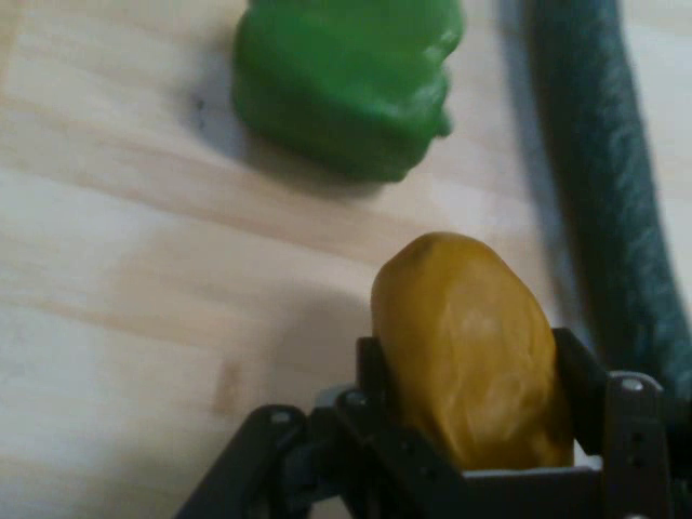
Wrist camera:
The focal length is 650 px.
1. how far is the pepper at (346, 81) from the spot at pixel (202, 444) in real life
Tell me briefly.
Best guess: 13.5 centimetres.
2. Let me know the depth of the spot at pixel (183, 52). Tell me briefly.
Depth: 26.9 centimetres.
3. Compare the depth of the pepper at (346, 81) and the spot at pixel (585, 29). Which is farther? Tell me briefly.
That would be the spot at pixel (585, 29).
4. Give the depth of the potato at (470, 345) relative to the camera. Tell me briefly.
Depth: 15.5 centimetres.
